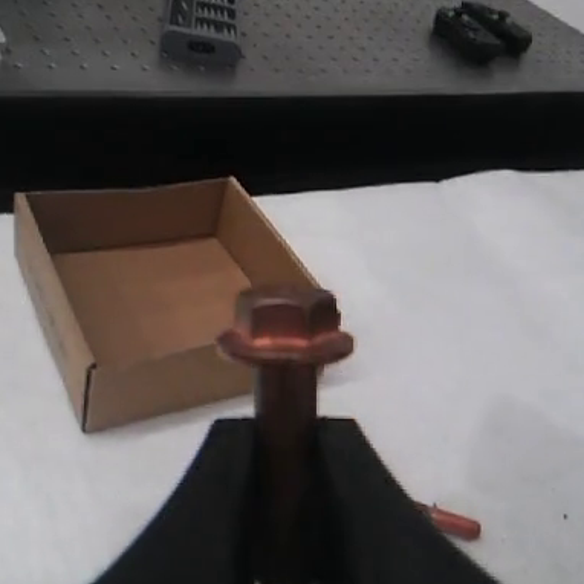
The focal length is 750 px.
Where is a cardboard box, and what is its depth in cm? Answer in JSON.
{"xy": [133, 271], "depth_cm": 48.9}
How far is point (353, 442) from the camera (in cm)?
10.5
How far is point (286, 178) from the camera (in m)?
0.660
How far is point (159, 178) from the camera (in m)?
0.616
